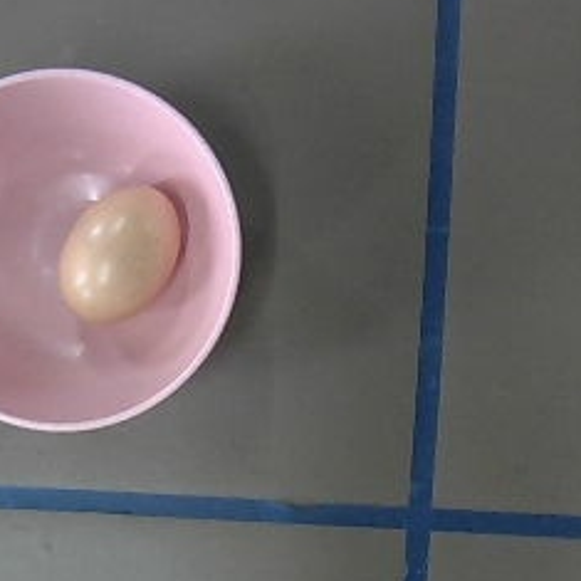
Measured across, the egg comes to 0.06 metres.
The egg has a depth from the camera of 0.46 metres.
